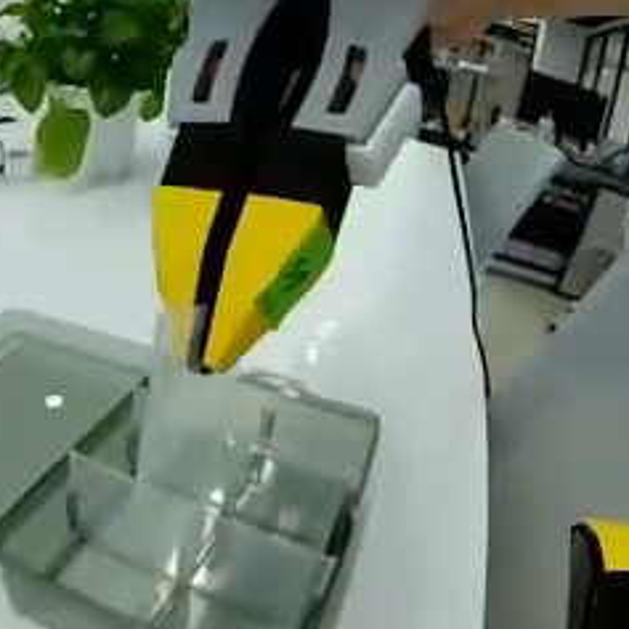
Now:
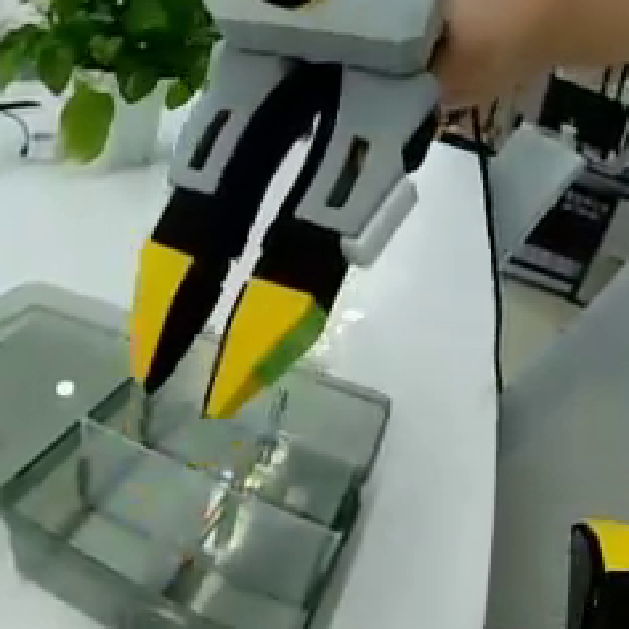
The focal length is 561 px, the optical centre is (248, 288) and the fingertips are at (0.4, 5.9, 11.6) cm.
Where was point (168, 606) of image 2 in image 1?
out of view
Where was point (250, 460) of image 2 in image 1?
[240, 484]
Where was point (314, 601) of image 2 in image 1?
[311, 626]
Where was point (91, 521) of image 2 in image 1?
[82, 555]
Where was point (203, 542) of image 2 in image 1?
[195, 571]
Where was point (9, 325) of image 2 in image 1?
out of view
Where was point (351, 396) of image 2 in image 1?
[338, 415]
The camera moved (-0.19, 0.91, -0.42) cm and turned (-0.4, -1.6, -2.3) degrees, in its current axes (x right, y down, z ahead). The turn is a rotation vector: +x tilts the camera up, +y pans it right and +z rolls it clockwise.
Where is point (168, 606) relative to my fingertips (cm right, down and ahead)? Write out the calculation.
In image 1: out of view, so can't triangulate
Estimated depth ~ 15.3 cm
Right of the camera ~ -2.5 cm
Down from the camera ~ 9.9 cm
From the fingertips = (right, down, depth) - fingertips = (-2.5, 9.9, 15.3) - (0.4, 5.9, 11.6) = (-2.9, 4.0, 3.7) cm
Would closing now pinch that exact spot? no
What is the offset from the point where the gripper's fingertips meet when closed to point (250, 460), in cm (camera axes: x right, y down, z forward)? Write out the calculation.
In image 1: (240, 484)
Lens distortion: too large to triangulate
Estimated depth ~ 28.4 cm
Right of the camera ~ 0.1 cm
Down from the camera ~ 9.0 cm
From the fingertips = (right, down, depth) - fingertips = (0.1, 9.0, 28.4) - (0.4, 5.9, 11.6) = (-0.3, 3.1, 16.8) cm
Would closing now pinch that exact spot? no
